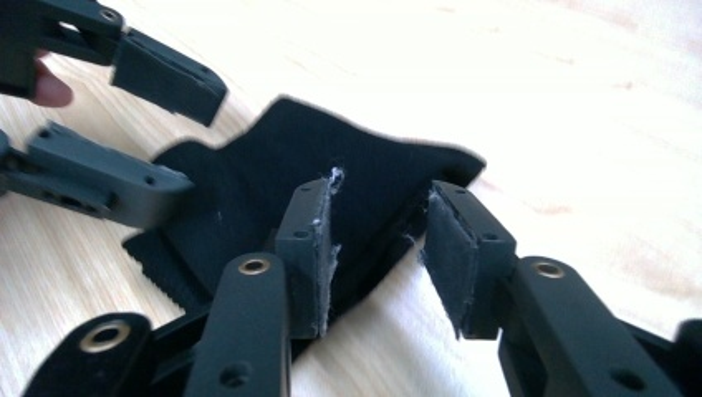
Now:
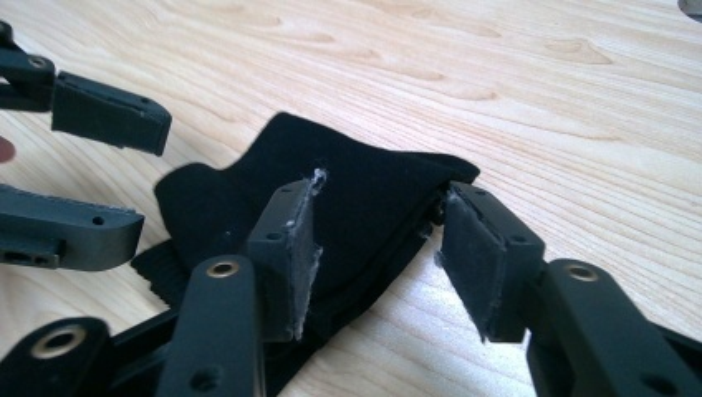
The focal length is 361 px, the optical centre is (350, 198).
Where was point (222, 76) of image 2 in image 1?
[343, 32]
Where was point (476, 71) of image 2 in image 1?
[608, 59]
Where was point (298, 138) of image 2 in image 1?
moved
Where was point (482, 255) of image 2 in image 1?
on the gripper
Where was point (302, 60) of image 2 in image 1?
[423, 26]
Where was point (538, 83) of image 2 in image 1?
[680, 78]
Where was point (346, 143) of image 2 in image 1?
moved
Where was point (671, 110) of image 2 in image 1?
out of view
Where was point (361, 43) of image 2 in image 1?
[485, 18]
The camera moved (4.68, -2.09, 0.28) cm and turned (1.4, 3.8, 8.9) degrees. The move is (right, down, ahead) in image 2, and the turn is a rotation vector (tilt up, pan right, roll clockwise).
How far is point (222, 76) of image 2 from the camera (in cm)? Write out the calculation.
Match in image 1: (343, 32)
Lens distortion: small
With the camera's turn undone = (343, 32) rotated by (-1.4, -3.8, -8.9) degrees = (294, 47)
Parallax in x = 294 - 222 = 72 px
Pixels from centre = 294 - 350 = -56 px
Depth = (focal length * move right - pixels from centre * move ahead) / parallax = (361 * 4.68 - (-56) * 0.28) / 72 = (1689.48 - (-15.68)) / 72 = 1705.16 / 72 = 23.7 cm
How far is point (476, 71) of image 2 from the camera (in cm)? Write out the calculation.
Match in image 1: (608, 59)
Lens distortion: small
With the camera's turn undone = (608, 59) rotated by (-1.4, -3.8, -8.9) degrees = (549, 40)
Parallax in x = 549 - 476 = 73 px
Pixels from centre = 549 - 350 = 199 px
Depth = (focal length * move right - pixels from centre * move ahead) / parallax = (361 * 4.68 - 199 * 0.28) / 73 = (1689.48 - 55.72) / 73 = 1633.76 / 73 = 22.4 cm
